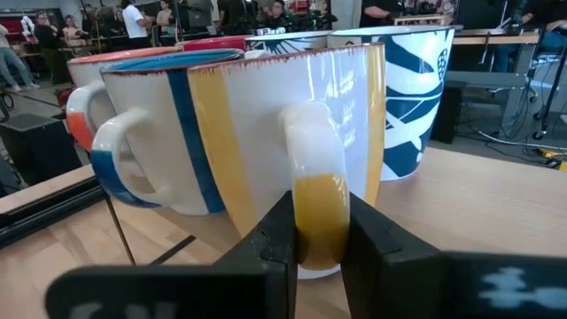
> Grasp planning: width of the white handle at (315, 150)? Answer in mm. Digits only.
15
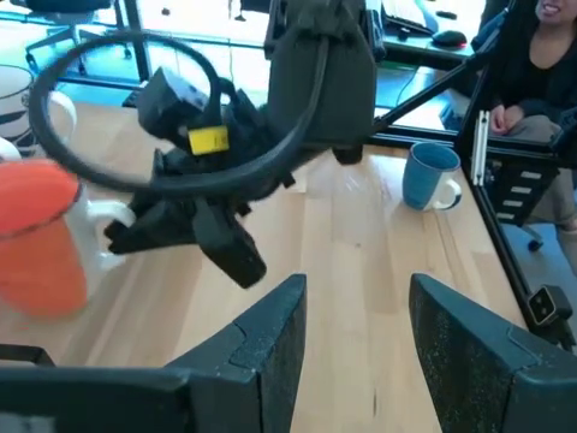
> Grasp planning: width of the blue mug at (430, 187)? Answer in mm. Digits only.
84
